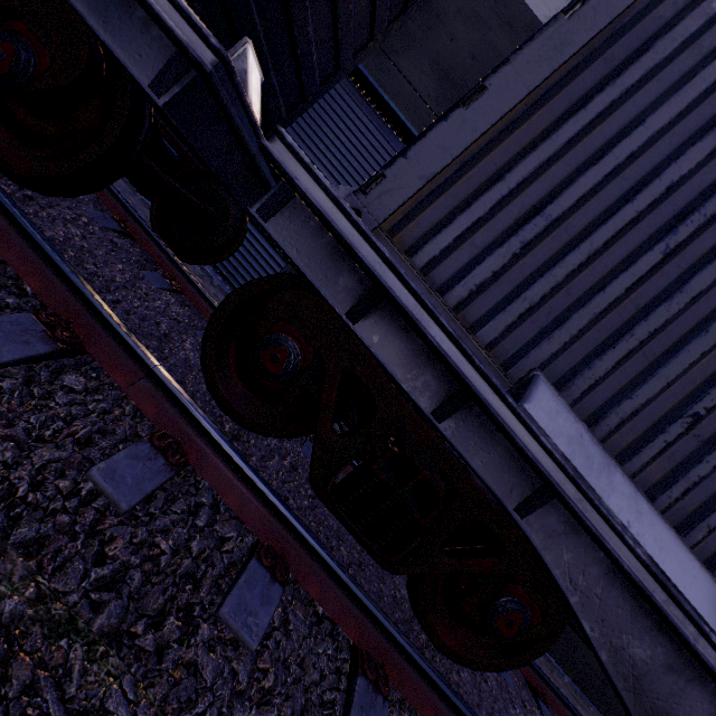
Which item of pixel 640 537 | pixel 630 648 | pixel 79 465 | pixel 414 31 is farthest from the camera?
pixel 414 31

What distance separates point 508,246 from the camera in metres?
1.98

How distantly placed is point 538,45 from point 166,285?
3471mm

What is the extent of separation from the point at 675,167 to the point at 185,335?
359cm

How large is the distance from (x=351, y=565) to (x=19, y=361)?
2305 mm

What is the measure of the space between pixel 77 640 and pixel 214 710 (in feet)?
1.71

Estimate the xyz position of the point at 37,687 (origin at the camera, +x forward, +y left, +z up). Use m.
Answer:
(0.92, 0.82, -0.85)

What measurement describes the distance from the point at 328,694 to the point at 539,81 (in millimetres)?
3181

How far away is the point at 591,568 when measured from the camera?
1.99 meters

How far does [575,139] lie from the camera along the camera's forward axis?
1.97 meters

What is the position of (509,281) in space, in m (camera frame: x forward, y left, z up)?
(2.02, -0.85, 0.43)

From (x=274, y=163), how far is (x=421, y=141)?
78cm

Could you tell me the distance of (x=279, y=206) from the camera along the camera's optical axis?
185 centimetres

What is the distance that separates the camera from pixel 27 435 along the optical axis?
4.40 ft

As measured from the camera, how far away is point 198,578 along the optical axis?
1493 millimetres

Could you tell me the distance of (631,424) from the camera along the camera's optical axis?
6.79ft

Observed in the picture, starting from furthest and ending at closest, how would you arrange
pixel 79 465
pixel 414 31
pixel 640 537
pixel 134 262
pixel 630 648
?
pixel 414 31
pixel 134 262
pixel 630 648
pixel 640 537
pixel 79 465

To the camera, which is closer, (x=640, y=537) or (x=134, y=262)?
(x=640, y=537)

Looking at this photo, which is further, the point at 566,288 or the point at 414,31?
the point at 414,31

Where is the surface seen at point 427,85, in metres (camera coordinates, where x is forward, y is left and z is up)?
(6.55, -1.28, 4.98)

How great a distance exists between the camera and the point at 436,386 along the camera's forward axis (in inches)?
76.0

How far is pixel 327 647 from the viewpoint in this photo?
5.85ft

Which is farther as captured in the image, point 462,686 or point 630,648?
point 462,686
